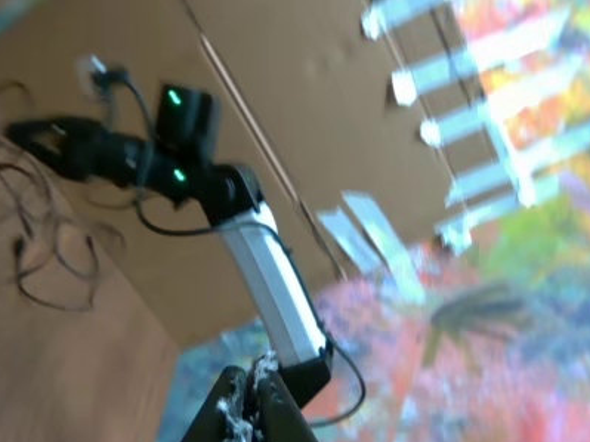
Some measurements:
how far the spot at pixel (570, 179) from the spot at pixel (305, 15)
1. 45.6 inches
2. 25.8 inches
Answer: 2
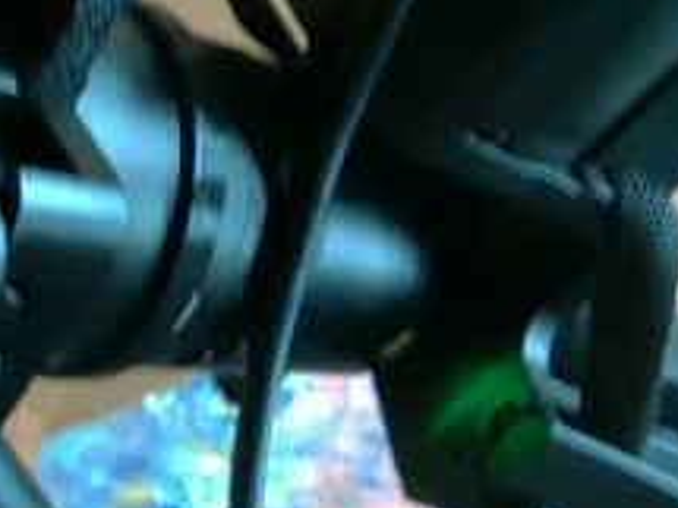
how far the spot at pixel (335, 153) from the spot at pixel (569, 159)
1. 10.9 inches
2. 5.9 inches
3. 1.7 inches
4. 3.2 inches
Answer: 3
